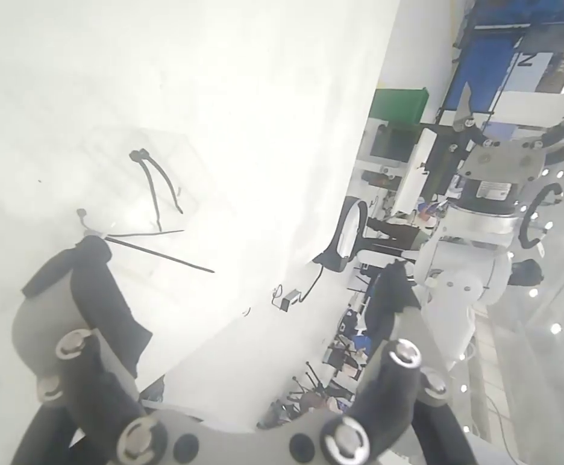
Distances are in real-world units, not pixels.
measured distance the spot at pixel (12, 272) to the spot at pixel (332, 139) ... 478 millimeters.
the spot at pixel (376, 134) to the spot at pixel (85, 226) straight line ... 3114 millimeters.
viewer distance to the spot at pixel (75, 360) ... 63 millimeters.
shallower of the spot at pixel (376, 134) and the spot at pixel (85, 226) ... The spot at pixel (85, 226).
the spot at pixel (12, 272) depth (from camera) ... 137 millimeters.
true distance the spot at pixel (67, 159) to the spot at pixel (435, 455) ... 212 millimeters.
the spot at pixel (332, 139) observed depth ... 506 millimeters.
